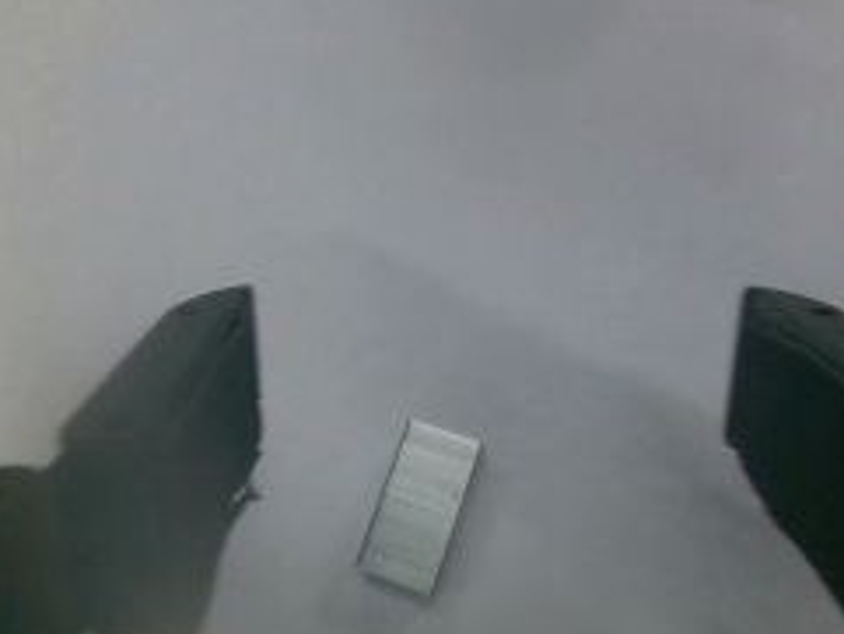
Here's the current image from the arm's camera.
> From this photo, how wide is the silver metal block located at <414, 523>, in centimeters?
about 1.3 centimeters
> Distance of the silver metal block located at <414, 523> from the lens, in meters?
about 0.124 meters
